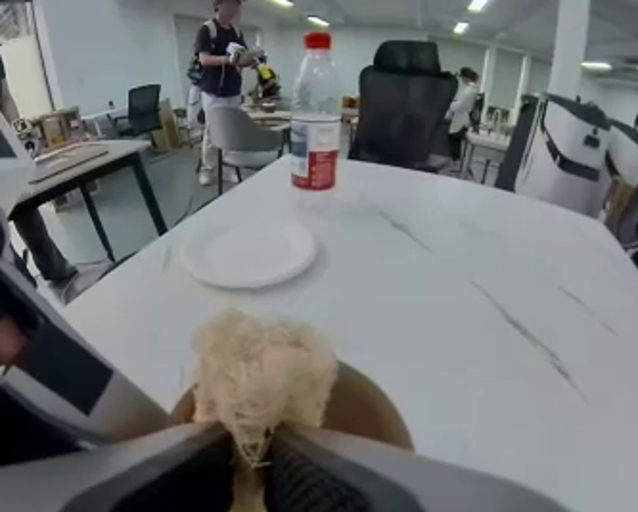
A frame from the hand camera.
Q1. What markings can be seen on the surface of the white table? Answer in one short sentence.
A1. The white tabletop has thin grey streaks like the veins in marble.

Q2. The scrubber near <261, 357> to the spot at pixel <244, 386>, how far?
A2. 12 mm

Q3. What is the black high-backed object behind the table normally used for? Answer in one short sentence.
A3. It is a chair, which is normally used for sitting on.

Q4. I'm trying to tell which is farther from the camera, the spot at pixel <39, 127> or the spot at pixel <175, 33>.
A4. the spot at pixel <175, 33>

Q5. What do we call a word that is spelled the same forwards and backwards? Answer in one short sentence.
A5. A word that reads the same in both directions is called a palindrome.

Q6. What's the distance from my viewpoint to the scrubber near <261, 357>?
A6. 101 mm

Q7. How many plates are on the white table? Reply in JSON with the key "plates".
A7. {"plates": 1}

